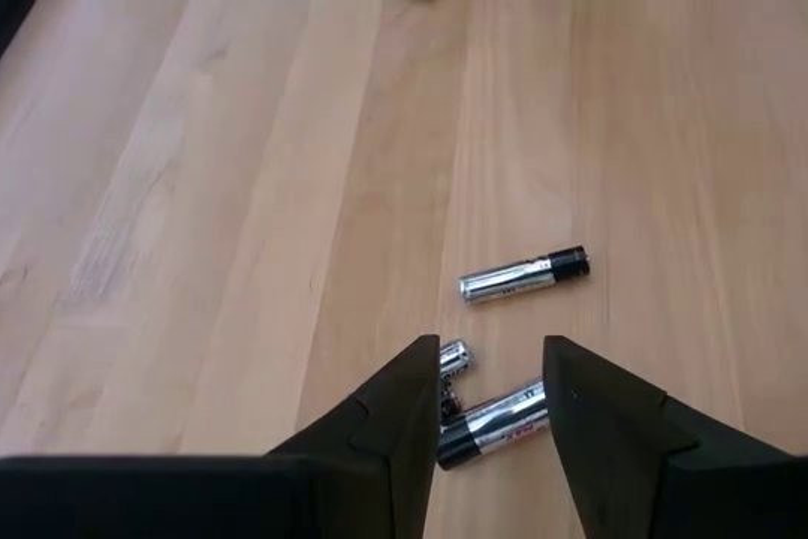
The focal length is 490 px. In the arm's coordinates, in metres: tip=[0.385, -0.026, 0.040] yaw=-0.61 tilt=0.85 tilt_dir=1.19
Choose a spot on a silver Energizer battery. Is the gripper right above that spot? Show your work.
Silver Energizer battery: pixel (503, 419)
Where the gripper would land: (524, 397)
Gap right in the picture ≈ -0.006 m
Gap up in the picture ≈ -0.005 m
Picture right, in the arm's axes = (cos(yaw), sin(yaw)) = (cos(-0.61), sin(-0.61)) = (0.820, -0.573)
Picture up, in the arm's axes = (-sin(yaw), cos(yaw)) = (0.573, 0.820)
Move = gap right × picture right + gap up × picture up = -0.006 × (0.820, -0.573) + (-0.005) × (0.573, 0.820) = (-0.008, -0.001) m
New position = tip + move = (0.385, -0.026) + (-0.008, -0.001) = (0.377, -0.027) m
Distance to move = √((-0.008)² + (-0.001)²) = 0.008 m
Lined up (within 0.02 m)? 0.008 < 0.02, so yes
